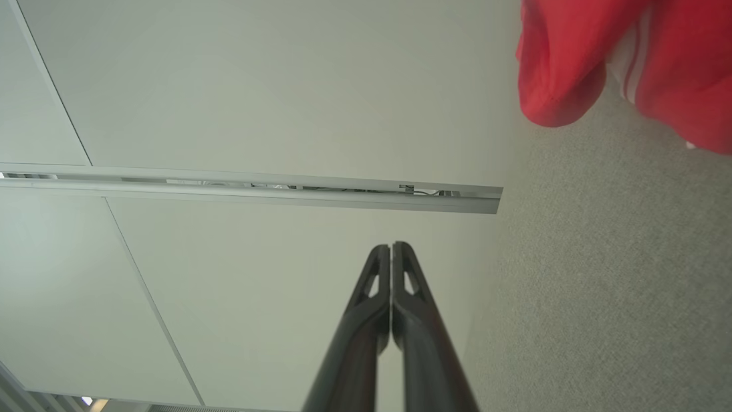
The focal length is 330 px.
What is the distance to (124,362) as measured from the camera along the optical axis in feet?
3.970

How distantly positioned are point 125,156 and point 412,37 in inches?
28.72

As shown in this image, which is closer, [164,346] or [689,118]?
[689,118]

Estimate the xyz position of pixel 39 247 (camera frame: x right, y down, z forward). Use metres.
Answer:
(-0.961, 0.124, 0.992)

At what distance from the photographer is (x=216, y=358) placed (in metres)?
1.155

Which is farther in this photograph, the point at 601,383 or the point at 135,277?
the point at 135,277

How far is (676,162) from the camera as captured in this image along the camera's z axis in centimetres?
15.8

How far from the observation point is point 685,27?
0.126 meters

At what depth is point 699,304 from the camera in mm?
139

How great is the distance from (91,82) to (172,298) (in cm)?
62.5

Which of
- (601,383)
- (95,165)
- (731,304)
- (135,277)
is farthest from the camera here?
(135,277)

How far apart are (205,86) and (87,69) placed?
261 mm

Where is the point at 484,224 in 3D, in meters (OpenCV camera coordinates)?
(0.298, 0.045, 0.808)

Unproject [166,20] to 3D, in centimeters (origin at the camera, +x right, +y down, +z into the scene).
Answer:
(-39.1, -36.4, 67.9)

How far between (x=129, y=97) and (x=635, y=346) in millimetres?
952

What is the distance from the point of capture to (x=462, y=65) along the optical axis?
0.653 metres

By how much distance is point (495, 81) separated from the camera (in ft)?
2.168

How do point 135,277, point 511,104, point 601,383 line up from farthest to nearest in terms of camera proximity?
point 135,277, point 511,104, point 601,383

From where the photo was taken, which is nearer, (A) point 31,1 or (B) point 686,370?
(B) point 686,370

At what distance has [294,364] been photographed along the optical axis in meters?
1.131

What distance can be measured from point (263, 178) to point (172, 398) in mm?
1061

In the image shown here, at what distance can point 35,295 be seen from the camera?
3.575ft

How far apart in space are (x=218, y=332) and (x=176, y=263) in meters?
0.285
